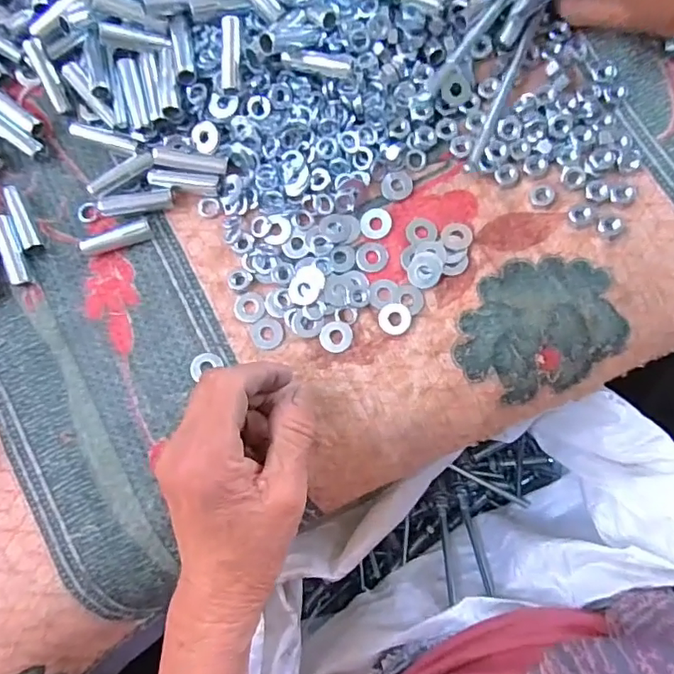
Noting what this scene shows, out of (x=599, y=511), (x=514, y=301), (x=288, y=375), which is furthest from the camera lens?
(x=599, y=511)

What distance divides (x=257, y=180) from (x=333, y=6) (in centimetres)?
10.8

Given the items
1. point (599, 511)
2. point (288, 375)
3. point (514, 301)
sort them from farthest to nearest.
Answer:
point (599, 511)
point (514, 301)
point (288, 375)

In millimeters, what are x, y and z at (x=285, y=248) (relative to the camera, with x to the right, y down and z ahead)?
(-31, -53, 327)

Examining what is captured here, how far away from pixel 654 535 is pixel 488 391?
0.516 ft

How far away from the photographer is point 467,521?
1.474 feet

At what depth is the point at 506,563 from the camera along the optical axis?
0.401m

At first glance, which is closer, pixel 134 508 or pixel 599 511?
pixel 134 508

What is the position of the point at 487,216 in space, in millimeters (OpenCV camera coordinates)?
(90, -73, 326)

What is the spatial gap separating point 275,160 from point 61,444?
206 mm

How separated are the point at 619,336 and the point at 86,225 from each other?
1.065 ft

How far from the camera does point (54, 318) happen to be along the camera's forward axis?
0.320 metres

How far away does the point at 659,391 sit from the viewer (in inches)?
16.38

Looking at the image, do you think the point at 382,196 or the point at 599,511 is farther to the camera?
the point at 599,511

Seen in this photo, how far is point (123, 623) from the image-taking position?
0.337 meters

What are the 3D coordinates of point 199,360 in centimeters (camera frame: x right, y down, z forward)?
(-8.1, 1.3, 31.5)

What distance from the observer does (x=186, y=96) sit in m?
0.323

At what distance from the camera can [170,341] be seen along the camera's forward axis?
1.056 feet

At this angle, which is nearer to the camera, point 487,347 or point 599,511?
point 487,347

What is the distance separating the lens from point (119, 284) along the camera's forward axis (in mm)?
326

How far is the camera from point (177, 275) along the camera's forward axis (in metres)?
0.328

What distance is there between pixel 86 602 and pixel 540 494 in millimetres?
344

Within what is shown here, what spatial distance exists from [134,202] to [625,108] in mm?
302
